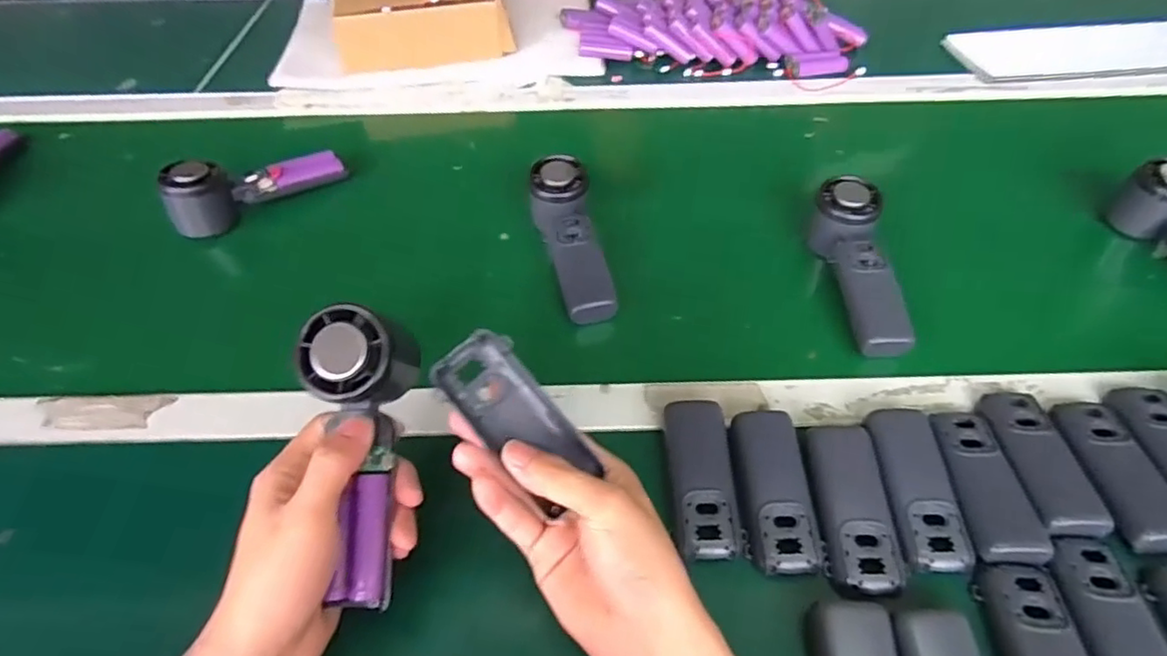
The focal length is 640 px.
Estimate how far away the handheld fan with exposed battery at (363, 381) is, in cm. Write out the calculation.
Edge pixels: (363, 307), (326, 606)
Actual size ~ 16.8 cm
Size in the image = sqrt((363 - 326)**2 + (606 - 307)**2) = 301 px
Depth = focal length * actual size / size in the image = 640 * 16.8 / 301 = 35.7 cm
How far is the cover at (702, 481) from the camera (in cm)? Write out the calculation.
Edge pixels: (690, 400), (712, 560)
Actual size ~ 10.6 cm
Size in the image = sqrt((712 - 690)**2 + (560 - 400)**2) = 162 px
Depth = focal length * actual size / size in the image = 640 * 10.6 / 162 = 41.9 cm
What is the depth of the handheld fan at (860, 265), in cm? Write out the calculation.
Edge pixels: (836, 176), (880, 357)
Actual size ~ 15.5 cm
Size in the image = sqrt((880 - 836)**2 + (357 - 176)**2) = 186 px
Depth = focal length * actual size / size in the image = 640 * 15.5 / 186 = 53.3 cm
